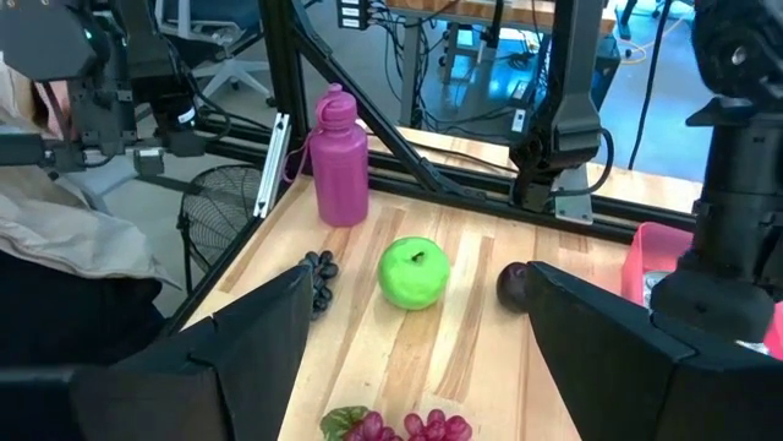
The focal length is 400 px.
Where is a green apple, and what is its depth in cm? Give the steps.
Pixel: (414, 267)
Edges: (378, 273), (449, 273)
Span in pixels = 449 − 378 = 71 px
Real span ≈ 7.8 cm
Distance from the camera = focal length × real span ÷ span in pixels = 400 × 7.8 ÷ 71 = 43.9 cm
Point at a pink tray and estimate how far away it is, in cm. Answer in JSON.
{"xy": [662, 243], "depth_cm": 49.0}
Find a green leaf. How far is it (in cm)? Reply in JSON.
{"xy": [338, 422], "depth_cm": 33.9}
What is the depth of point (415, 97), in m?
1.777
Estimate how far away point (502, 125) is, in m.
2.262
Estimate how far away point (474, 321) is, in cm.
45.8
